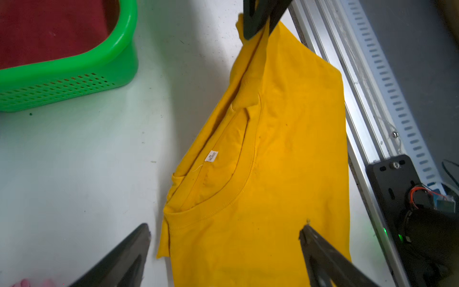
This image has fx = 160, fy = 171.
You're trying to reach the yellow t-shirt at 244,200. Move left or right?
right
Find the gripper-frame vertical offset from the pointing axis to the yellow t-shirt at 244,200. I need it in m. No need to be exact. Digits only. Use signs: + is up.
-0.08
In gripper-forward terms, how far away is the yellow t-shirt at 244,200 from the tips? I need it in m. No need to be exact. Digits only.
0.10
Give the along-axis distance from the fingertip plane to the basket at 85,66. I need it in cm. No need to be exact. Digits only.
10
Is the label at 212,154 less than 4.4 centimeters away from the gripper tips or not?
No
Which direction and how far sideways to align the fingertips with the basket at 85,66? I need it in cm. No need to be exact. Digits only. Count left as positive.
13
